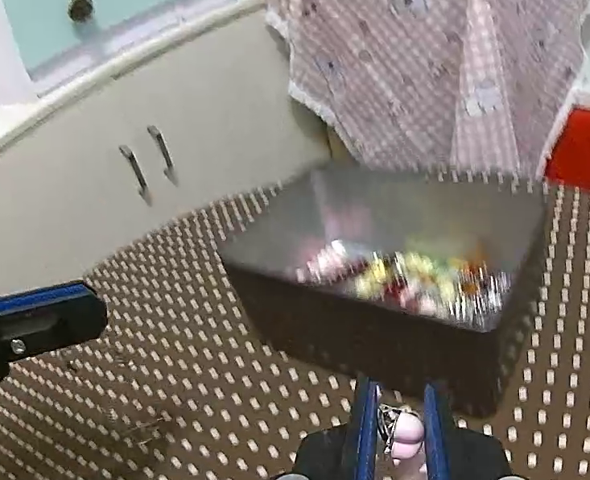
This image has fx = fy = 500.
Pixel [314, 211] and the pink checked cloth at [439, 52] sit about seventy-three centimetres from each other.
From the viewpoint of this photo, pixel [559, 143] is one hundred twenty-two centimetres away.
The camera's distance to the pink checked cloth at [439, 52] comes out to ninety centimetres.
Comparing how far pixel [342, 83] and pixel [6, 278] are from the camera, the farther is pixel [342, 83].
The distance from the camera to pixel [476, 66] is eighty-three centimetres.
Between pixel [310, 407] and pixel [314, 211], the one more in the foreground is pixel [310, 407].
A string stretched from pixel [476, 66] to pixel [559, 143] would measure fifty-six centimetres.
